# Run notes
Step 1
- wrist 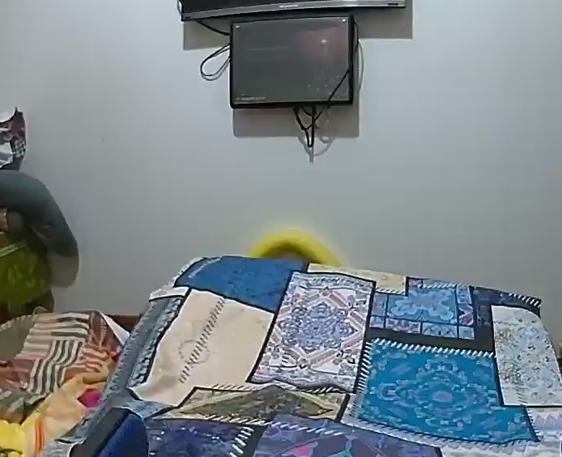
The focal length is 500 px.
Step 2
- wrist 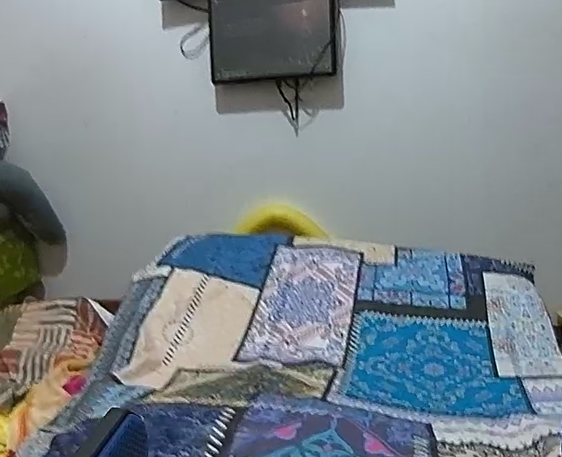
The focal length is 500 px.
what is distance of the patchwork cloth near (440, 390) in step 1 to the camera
roughly 0.71 metres
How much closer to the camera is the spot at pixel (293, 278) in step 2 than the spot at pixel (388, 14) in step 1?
0.56 metres
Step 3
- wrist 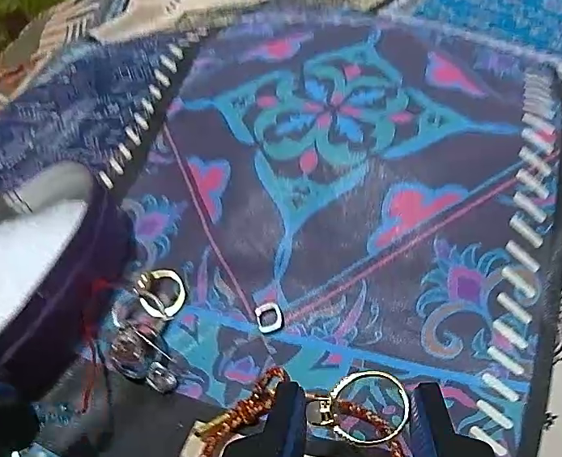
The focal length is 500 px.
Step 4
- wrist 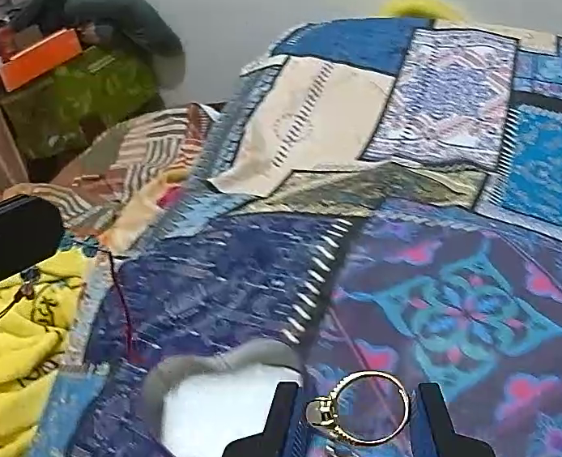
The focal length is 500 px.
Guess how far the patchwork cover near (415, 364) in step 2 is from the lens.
roughly 0.70 metres
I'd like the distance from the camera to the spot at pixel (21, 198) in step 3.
roughly 0.23 metres
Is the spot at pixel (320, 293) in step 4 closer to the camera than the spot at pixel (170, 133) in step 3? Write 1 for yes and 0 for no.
0
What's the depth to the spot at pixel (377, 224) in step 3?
roughly 0.19 metres
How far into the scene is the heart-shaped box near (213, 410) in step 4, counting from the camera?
roughly 0.27 metres
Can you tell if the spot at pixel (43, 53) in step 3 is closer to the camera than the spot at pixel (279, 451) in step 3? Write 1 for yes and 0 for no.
0
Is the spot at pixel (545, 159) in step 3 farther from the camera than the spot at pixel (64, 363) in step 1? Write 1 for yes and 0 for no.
0
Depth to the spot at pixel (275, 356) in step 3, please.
roughly 0.17 metres
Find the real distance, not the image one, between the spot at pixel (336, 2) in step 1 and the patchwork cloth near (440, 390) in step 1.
roughly 1.19 metres
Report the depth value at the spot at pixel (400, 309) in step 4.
roughly 0.31 metres
